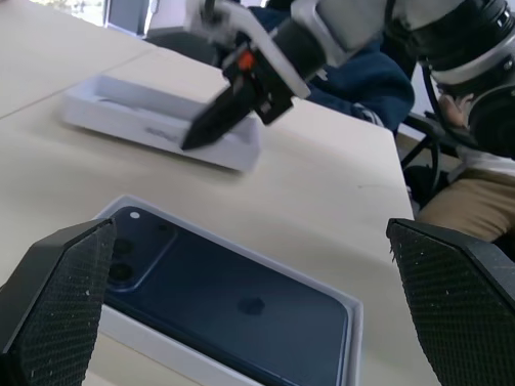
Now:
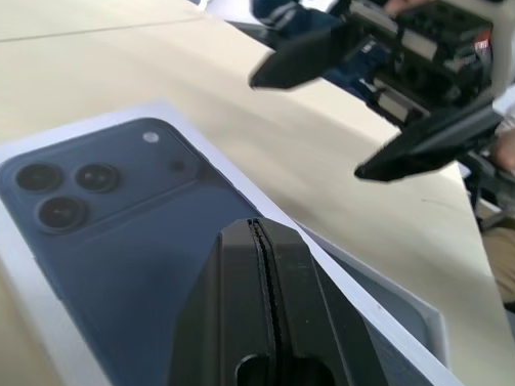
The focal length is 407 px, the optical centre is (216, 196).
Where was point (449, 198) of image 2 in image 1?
[384, 177]
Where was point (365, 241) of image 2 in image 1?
[303, 238]
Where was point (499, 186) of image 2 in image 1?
[454, 142]
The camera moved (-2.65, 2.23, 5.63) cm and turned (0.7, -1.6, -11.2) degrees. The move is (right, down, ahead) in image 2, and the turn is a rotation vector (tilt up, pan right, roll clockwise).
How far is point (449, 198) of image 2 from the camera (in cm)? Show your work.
Same point in image 1: (384, 177)
Lens distortion: small
Corrected for the turn = (384, 177) rotated by (-0.7, 1.6, 11.2) degrees = (397, 216)
Shift in x = 397 - 449 = -52 px
Pixels from centre = 397 - 216 = 181 px
Depth = (focal length * move right - pixels from centre * move ahead) / shift = (407 * (-2.65) - 181 * 5.63) / (-52) = (-1078.55 - 1019.03) / (-52) = -2097.58 / (-52) = 40.3 cm
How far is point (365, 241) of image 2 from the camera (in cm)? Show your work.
Same point in image 1: (303, 238)
Lens distortion: small
Corrected for the turn = (303, 238) rotated by (-0.7, 1.6, 11.2) degrees = (305, 261)
Shift in x = 305 - 365 = -60 px
Pixels from centre = 305 - 216 = 89 px
Depth = (focal length * move right - pixels from centre * move ahead) / shift = (407 * (-2.65) - 89 * 5.63) / (-60) = (-1078.55 - 501.07) / (-60) = -1579.62 / (-60) = 26.3 cm
